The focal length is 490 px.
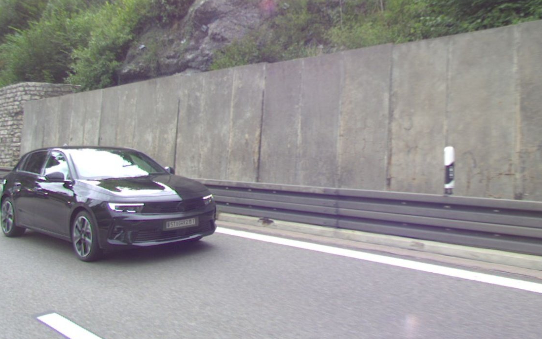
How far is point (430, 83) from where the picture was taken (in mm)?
7286

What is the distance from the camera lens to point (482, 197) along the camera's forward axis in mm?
6577

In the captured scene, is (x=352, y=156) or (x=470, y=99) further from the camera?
(x=352, y=156)

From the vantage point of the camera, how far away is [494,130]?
21.4ft

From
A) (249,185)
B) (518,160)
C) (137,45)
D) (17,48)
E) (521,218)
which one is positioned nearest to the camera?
(521,218)

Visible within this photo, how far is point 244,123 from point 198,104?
5.41 feet

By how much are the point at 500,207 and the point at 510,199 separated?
496 millimetres

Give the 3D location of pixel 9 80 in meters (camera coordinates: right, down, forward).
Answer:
(-18.01, -6.04, 34.46)

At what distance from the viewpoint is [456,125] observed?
272 inches

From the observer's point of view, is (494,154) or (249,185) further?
(249,185)

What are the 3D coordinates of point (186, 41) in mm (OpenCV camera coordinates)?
(-2862, -4216, 16450)

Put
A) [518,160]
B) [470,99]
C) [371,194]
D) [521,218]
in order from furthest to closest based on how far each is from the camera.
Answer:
[371,194]
[470,99]
[518,160]
[521,218]

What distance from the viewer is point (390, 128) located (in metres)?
7.71

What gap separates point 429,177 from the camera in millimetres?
7166

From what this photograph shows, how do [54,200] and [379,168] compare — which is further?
[379,168]

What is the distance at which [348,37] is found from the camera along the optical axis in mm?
12426

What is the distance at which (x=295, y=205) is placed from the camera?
8345 millimetres

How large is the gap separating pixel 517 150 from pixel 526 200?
668 mm

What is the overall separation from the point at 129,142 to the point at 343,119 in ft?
23.6

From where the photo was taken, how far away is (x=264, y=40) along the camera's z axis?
1365cm

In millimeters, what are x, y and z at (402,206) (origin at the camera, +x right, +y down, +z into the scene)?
(1921, 513, 6974)

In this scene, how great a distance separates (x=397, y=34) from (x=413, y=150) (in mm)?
6123

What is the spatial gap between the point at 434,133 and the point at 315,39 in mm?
8579
